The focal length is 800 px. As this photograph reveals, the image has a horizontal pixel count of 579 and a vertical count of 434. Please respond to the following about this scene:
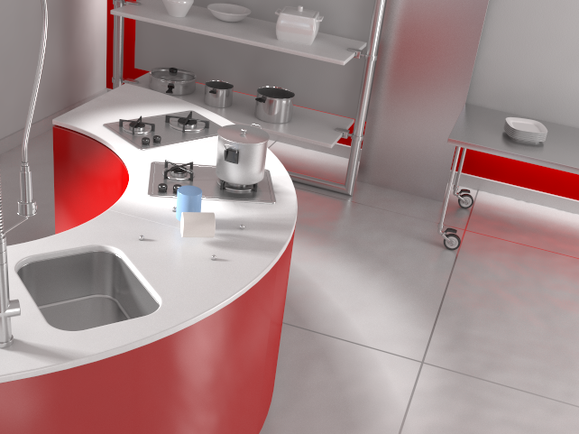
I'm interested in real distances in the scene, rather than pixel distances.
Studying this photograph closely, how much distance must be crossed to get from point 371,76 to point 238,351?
2727 mm

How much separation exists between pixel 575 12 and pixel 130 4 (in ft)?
8.89

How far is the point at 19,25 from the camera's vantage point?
5.00 m

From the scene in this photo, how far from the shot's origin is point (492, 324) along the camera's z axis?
3982 millimetres

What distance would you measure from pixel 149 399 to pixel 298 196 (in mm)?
2972

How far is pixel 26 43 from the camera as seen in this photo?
511 cm

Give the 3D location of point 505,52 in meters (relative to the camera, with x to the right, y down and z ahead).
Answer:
(1.31, -1.00, 4.82)

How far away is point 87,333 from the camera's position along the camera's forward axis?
2090 millimetres

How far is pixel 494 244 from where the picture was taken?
4783 mm

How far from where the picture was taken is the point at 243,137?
9.46ft

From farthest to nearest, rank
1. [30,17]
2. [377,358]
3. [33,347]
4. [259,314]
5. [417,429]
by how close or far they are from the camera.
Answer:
[30,17], [377,358], [417,429], [259,314], [33,347]

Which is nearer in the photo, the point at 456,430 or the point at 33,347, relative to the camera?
the point at 33,347

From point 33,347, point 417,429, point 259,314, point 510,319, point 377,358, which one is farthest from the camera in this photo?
point 510,319

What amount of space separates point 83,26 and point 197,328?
3984 millimetres

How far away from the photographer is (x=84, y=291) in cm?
254

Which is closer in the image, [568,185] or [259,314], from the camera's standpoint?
[259,314]

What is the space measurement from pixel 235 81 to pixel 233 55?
0.18 metres

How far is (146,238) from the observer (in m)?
2.57

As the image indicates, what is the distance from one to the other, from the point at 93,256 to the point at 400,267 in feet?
7.41

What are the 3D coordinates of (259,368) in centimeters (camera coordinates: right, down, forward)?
(-10, 51, 271)

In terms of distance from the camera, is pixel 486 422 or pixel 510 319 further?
pixel 510 319

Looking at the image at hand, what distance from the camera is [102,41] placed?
5.96 m

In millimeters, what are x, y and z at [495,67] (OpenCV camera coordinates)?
(1264, -918, 4873)
